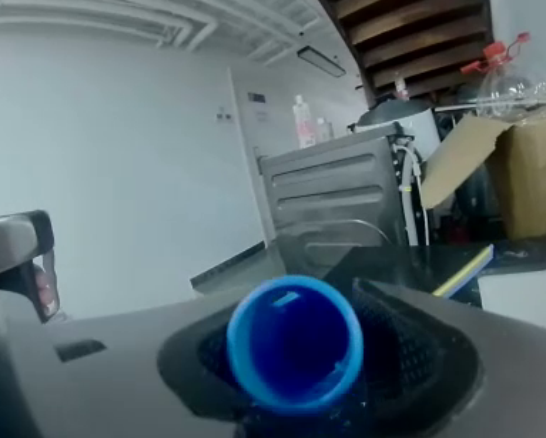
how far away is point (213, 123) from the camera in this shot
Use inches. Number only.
79.8
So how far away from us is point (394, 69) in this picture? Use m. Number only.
1.516
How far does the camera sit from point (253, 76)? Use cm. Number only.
236.6
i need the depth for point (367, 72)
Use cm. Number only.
163.1
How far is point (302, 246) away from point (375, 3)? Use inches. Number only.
70.2
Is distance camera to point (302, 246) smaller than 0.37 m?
no
